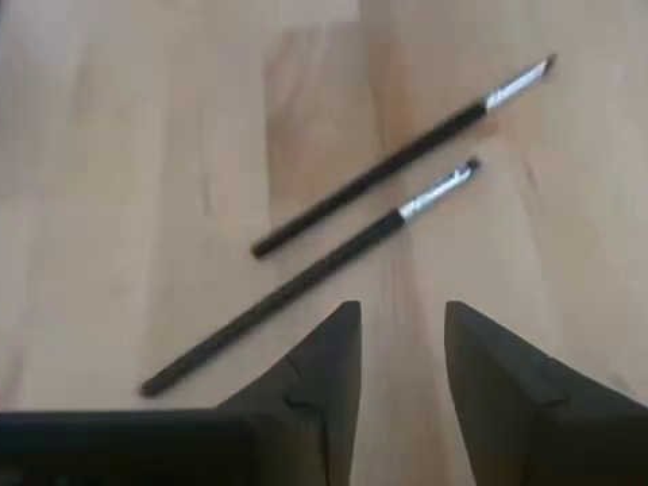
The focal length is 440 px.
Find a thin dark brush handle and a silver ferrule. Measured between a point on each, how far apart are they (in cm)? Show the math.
Thin dark brush handle: pixel (199, 355), depth ≈ 14.5 cm
Silver ferrule: pixel (424, 201), depth ≈ 15.9 cm
Difference in the image plane ≈ 9.3 cm
Depth difference = 15.9 - 14.5 = 1.4 cm
Total distance = √(difference in the image plane² + depth difference²) = √(9.3² + 1.4²) = 9.4 cm
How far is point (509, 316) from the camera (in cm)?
14.0
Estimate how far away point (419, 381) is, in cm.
13.6
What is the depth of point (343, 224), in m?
0.160
